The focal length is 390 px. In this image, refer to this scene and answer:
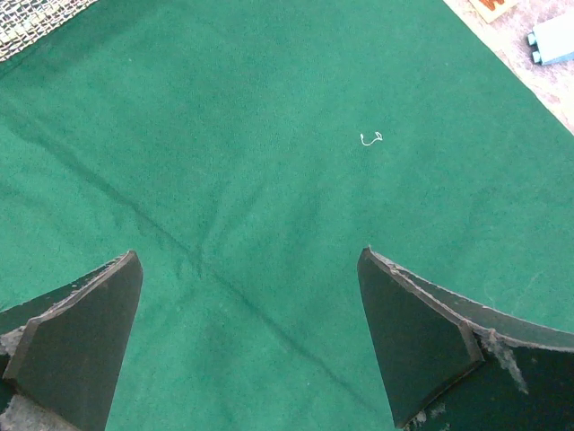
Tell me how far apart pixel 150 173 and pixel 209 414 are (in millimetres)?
166

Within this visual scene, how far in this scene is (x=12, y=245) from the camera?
228mm

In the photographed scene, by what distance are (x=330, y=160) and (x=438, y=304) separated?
0.210 meters

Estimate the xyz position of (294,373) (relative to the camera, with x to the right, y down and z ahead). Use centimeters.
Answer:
(0.5, 11.1, 27.3)

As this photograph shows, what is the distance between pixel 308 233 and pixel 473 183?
0.148 metres

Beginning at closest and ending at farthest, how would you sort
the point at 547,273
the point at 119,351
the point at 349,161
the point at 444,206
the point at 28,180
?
the point at 119,351
the point at 28,180
the point at 349,161
the point at 444,206
the point at 547,273

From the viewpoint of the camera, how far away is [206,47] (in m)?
0.275

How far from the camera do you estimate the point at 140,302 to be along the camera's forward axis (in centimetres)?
24.7

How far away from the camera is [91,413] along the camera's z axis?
0.325 ft

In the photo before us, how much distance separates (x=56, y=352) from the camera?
0.266ft

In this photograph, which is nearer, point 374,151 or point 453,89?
point 374,151

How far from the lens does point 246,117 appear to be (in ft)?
0.917

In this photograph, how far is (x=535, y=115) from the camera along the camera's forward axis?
13.99 inches

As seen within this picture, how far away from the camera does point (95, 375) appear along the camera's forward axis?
0.101 m

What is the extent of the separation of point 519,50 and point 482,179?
12.5 centimetres

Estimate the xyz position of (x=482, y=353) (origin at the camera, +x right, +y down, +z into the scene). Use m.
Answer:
(0.035, 0.025, 0.073)

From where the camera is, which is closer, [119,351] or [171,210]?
[119,351]

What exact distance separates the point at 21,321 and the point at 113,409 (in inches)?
7.74

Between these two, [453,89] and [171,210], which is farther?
[453,89]

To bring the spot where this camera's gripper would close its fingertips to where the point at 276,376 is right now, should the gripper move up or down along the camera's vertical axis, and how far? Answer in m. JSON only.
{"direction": "down", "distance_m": 0.095}

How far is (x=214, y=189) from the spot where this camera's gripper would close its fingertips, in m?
0.130

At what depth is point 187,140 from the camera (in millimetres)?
266

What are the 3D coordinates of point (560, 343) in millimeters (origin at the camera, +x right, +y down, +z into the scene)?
(45, 21, 68)

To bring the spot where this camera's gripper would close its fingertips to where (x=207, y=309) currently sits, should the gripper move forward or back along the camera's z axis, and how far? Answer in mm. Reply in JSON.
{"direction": "forward", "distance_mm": 111}

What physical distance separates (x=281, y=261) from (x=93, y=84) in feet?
0.580

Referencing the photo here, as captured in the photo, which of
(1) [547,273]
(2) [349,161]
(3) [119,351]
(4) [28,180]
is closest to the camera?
(3) [119,351]

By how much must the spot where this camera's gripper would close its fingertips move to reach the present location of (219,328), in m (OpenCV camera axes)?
(-0.031, 0.059, 0.112)
